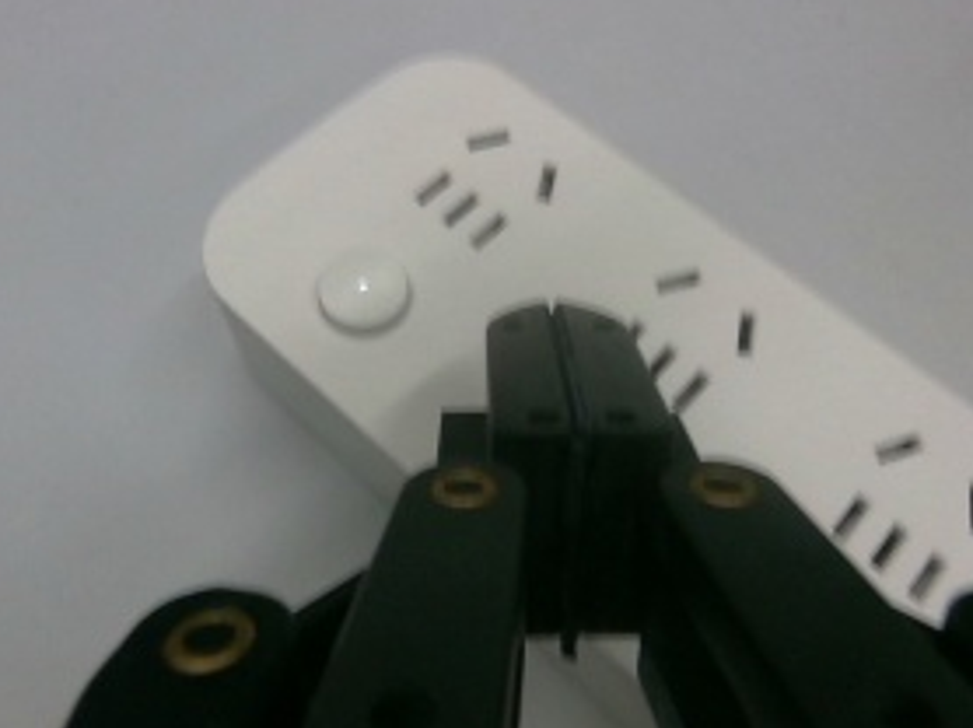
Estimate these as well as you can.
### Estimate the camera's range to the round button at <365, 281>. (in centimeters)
The round button at <365, 281> sits about 12.1 centimeters away.

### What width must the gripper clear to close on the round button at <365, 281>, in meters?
Something like 0.014 meters.

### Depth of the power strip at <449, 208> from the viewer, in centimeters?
About 12.9 centimeters from the camera.

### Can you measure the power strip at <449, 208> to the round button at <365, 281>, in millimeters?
Close to 20 millimeters.

